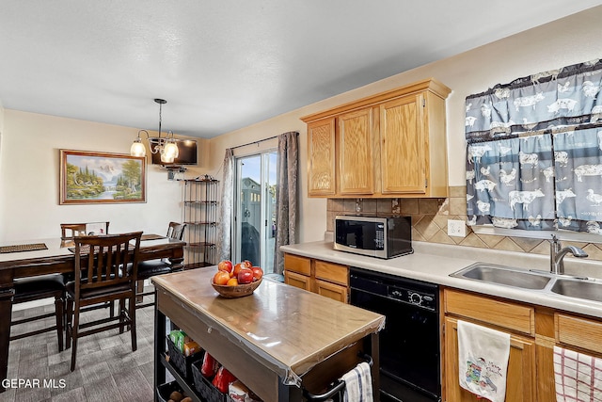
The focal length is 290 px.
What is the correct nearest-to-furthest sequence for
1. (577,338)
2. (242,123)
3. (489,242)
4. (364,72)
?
(577,338)
(489,242)
(364,72)
(242,123)

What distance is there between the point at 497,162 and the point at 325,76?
164 centimetres

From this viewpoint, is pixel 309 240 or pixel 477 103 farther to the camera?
pixel 309 240

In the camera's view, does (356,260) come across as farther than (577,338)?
Yes

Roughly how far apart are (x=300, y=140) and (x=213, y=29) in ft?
5.94

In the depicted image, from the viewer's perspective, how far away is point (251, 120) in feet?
14.2

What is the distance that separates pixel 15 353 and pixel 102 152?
2828mm

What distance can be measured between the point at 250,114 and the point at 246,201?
1547 mm

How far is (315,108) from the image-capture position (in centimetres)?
354

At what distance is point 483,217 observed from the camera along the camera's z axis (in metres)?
2.17

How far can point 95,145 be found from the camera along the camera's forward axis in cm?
438

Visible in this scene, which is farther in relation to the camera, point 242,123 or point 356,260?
point 242,123

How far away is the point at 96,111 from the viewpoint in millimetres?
3850

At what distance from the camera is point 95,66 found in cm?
257

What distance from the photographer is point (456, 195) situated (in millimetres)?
2342

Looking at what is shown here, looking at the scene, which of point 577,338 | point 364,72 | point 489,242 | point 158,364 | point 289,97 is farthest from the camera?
point 289,97

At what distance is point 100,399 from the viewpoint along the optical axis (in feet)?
6.61

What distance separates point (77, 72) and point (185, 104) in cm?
112

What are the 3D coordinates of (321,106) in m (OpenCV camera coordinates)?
(0.24, -1.12, 3.48)

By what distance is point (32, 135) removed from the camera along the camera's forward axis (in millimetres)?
3895

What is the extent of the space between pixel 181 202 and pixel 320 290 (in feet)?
12.1

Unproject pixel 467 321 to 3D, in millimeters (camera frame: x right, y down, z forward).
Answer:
(952, 691, 1672)

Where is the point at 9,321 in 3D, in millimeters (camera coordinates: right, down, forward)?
(-2216, 916, 2219)
